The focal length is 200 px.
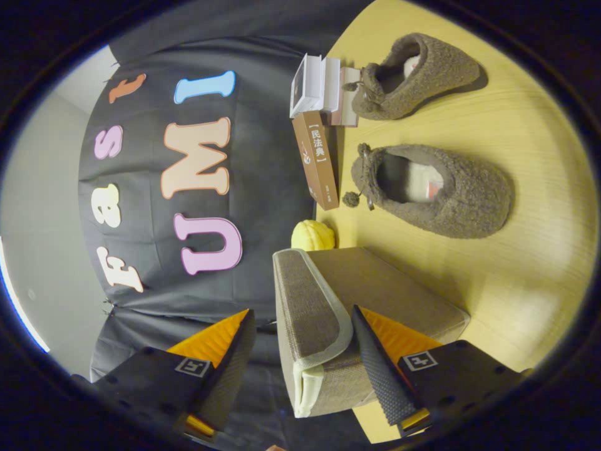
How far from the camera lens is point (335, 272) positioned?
0.249 metres

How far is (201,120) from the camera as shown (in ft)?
2.281

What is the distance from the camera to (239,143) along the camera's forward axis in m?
0.755

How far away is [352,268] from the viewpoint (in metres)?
0.264

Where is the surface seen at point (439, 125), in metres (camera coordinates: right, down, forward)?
(0.159, -0.136, 0.170)

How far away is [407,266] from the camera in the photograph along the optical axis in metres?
0.248

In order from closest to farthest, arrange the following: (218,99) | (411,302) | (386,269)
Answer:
1. (411,302)
2. (386,269)
3. (218,99)

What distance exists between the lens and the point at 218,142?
739 millimetres

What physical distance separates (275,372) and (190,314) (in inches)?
20.63

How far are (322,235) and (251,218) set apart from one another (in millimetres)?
444

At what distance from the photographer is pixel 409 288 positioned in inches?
8.03

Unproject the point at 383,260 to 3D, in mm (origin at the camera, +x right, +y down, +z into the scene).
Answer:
(132, 64, 305)

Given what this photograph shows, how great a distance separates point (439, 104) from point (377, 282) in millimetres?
261

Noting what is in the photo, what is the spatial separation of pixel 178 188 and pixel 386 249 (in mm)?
836

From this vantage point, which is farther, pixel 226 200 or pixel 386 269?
pixel 226 200

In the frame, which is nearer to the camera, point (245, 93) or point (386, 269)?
point (386, 269)

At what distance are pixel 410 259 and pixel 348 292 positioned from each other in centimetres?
11.2

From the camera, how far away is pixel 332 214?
55.5 cm

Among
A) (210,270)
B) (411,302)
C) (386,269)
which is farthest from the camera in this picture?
(210,270)

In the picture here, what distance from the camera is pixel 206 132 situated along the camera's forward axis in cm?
71.6

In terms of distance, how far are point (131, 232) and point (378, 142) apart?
1090mm

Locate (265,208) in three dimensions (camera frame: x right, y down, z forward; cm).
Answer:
(-14.6, -8.0, 84.9)

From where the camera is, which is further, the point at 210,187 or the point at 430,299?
the point at 210,187
